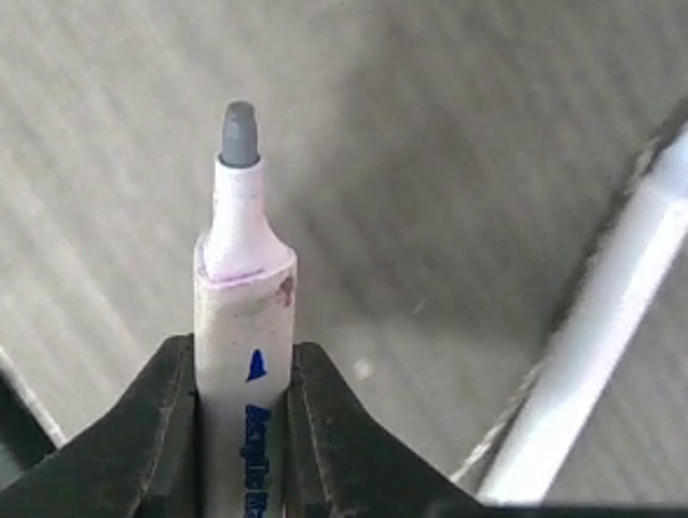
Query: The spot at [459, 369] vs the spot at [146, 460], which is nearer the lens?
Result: the spot at [146, 460]
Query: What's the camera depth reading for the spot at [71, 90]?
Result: 15.3 centimetres
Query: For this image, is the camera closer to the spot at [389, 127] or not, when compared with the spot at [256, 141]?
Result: no
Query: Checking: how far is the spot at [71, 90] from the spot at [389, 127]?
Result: 5.5 centimetres
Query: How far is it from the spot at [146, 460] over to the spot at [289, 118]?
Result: 7.2 centimetres
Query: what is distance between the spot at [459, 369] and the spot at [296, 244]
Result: 3.5 centimetres
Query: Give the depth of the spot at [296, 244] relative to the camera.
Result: 15.7 centimetres
